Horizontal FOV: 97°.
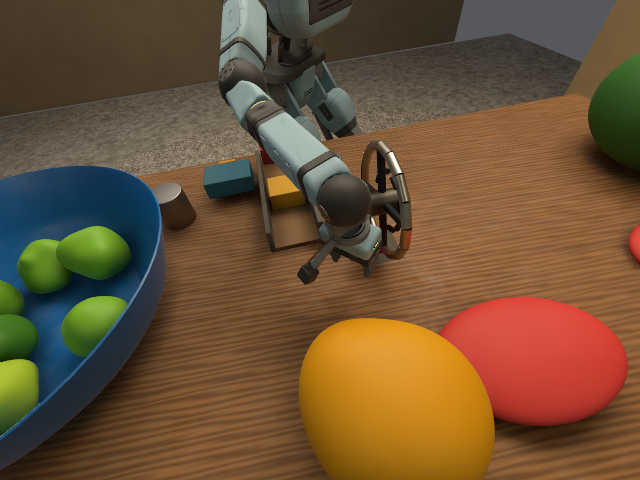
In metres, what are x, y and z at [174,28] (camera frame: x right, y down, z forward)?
(-1.623, -2.359, 3.164)

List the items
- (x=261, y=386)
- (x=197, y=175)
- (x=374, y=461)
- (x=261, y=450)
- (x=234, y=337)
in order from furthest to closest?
(x=197, y=175) > (x=234, y=337) > (x=261, y=386) > (x=261, y=450) > (x=374, y=461)

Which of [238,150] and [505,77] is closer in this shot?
[238,150]

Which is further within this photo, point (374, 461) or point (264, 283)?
point (264, 283)

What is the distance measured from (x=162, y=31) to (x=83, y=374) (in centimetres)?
401.7

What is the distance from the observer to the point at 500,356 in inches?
17.48

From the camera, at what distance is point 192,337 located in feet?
1.828

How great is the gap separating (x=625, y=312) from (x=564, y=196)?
32.5 cm

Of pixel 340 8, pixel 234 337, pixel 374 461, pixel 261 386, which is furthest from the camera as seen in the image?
pixel 340 8

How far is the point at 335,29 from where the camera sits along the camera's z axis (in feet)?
11.478

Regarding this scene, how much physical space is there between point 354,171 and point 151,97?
3692 mm

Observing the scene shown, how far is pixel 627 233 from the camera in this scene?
2.090 feet

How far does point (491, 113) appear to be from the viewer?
1.023m

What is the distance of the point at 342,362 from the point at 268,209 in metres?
0.470

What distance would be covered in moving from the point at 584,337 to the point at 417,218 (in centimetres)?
38.2

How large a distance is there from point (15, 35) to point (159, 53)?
1334 millimetres

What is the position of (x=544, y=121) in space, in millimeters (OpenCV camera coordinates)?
(761, -401, 961)

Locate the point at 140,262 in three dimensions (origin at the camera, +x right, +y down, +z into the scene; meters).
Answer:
(-0.422, 0.053, 0.667)

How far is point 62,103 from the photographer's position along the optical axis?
3450mm

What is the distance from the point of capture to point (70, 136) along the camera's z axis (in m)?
2.937

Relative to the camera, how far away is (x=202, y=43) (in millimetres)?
3316

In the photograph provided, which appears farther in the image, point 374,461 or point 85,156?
point 85,156

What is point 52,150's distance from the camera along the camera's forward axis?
277.1 centimetres
